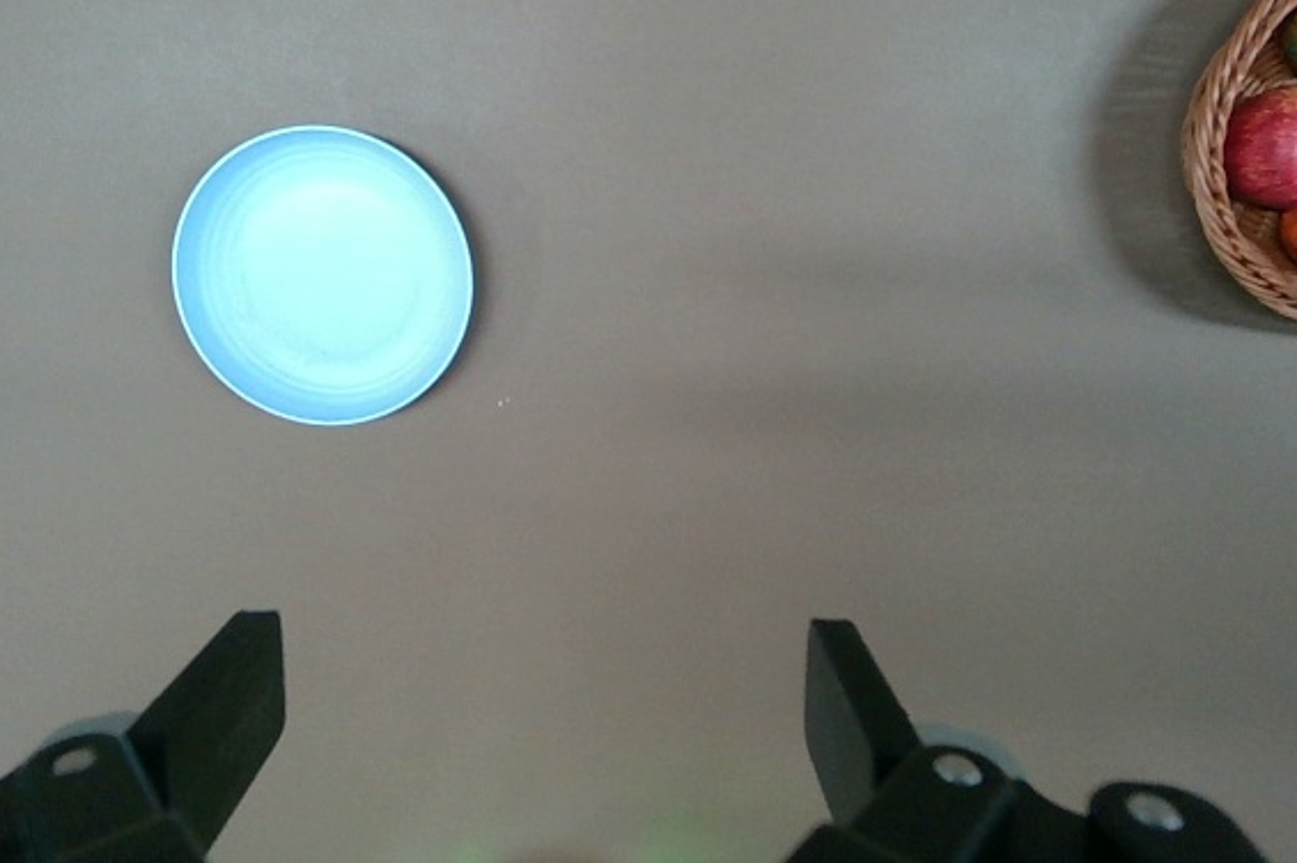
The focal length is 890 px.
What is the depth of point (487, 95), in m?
0.58
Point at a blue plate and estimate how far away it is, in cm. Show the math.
Position in the image: (322, 260)
Endpoints: (173, 275), (471, 275)
Size in the image = 471 - 173 = 298 px
Real size ≈ 19.9 cm
Depth = focal length * real size / size in the image = 890 * 19.9 / 298 = 59.4 cm
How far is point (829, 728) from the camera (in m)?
0.14
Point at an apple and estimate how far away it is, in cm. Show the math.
Position in the image: (1275, 150)
Endpoints: (1276, 88), (1276, 207)
Size in the image = 207 - 88 = 119 px
Real size ≈ 7.1 cm
Depth = focal length * real size / size in the image = 890 * 7.1 / 119 = 53.1 cm
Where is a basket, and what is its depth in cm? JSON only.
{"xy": [1245, 70], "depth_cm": 52.2}
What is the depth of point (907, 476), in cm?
63.6
